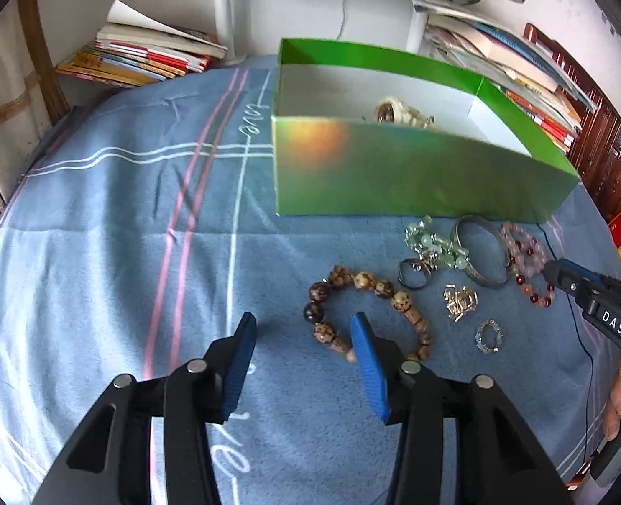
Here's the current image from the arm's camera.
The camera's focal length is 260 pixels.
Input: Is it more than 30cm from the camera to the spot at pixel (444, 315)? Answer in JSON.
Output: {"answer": false}
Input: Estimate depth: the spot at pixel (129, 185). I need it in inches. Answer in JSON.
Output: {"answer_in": 7.0}
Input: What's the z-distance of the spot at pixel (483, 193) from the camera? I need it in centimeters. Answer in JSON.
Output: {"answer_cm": 15.1}
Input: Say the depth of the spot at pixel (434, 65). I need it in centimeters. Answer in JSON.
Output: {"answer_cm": 22.7}
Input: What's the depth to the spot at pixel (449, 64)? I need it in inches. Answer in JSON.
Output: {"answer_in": 8.8}
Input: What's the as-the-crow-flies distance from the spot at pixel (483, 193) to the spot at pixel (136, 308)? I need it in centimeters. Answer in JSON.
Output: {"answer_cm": 24.3}
